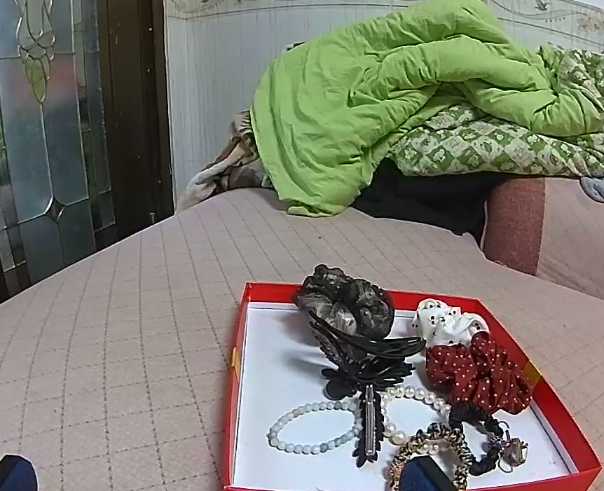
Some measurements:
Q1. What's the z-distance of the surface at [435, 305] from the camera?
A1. 0.414m

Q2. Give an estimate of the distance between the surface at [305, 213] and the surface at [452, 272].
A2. 0.270m

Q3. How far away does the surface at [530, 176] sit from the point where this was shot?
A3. 0.713m

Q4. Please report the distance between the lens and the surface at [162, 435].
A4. 0.261m

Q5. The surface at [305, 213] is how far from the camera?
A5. 0.746m

